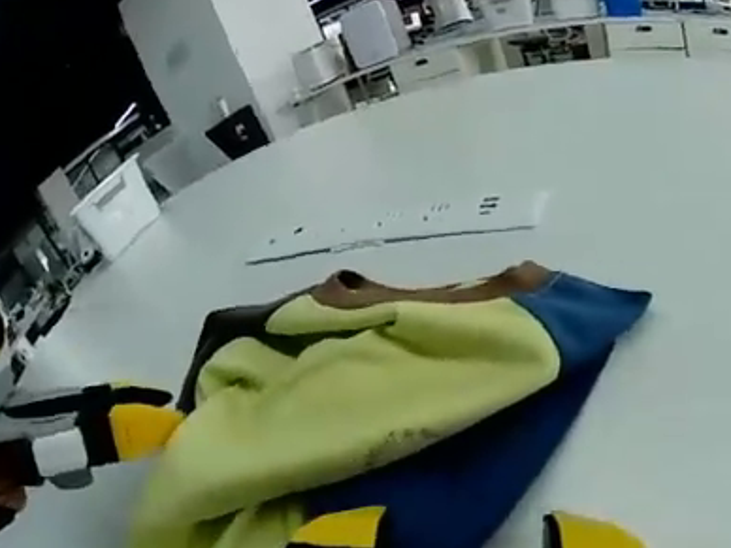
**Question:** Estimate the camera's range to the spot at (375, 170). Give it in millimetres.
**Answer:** 474

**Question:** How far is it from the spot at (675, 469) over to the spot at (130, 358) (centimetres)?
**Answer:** 50.3

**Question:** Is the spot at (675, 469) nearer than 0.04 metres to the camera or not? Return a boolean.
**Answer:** False

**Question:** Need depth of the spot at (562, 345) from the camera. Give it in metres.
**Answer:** 0.141

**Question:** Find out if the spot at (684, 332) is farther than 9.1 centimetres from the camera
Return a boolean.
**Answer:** True

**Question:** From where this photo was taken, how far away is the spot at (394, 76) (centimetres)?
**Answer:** 206.6

